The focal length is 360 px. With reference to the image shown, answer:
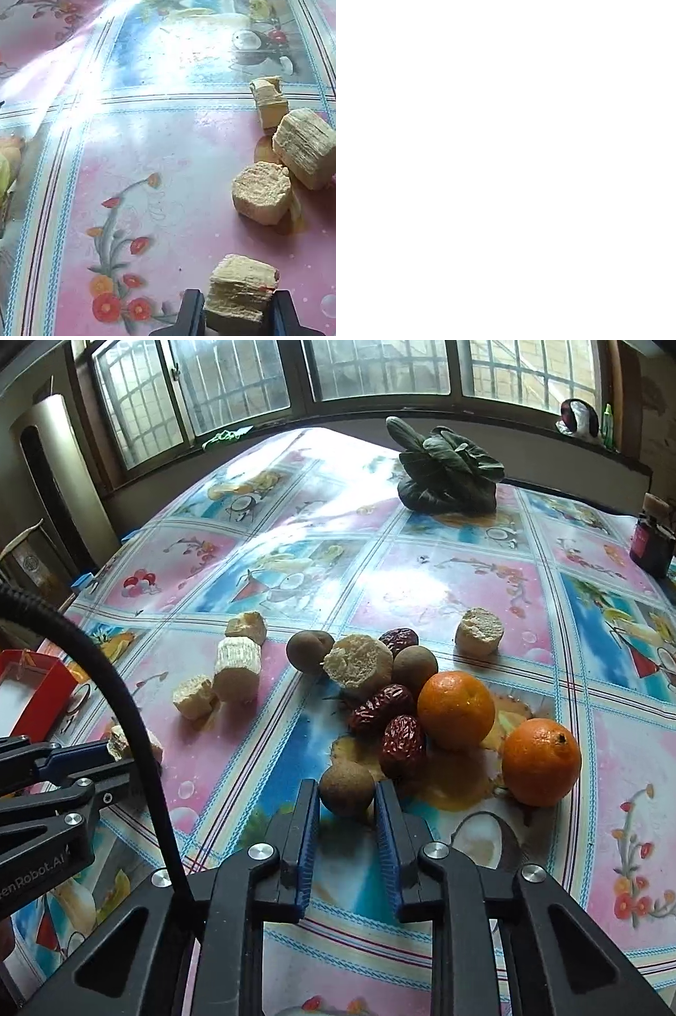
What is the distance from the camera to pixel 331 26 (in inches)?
8.99

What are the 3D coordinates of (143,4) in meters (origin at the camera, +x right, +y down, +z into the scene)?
(-0.024, -0.132, 0.266)

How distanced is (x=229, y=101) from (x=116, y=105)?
0.062 meters

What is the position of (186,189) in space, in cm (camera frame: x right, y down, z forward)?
(0.8, 1.0, 15.7)

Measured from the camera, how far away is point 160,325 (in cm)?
12.3

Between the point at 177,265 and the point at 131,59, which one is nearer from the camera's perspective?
the point at 177,265

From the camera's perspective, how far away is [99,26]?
25.3 cm

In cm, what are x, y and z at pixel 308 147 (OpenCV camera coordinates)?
(5.6, -0.9, 13.4)

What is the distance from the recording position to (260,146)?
0.167 metres

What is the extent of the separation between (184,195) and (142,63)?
0.102m

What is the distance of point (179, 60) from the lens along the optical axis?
21.4 cm

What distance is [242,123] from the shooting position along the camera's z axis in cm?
17.7

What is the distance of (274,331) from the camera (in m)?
0.096

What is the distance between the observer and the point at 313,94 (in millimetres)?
186

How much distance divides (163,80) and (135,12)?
0.093m

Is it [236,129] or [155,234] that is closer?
[155,234]

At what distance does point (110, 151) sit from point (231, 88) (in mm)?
75

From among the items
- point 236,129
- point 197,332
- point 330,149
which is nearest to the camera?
point 197,332

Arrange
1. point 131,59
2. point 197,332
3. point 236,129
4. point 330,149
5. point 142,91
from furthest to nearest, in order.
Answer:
point 131,59
point 142,91
point 236,129
point 330,149
point 197,332

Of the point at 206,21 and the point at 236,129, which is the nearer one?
the point at 236,129

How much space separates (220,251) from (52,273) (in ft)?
0.236

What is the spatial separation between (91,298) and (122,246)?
0.084ft

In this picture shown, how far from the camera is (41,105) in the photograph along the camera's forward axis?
207 millimetres
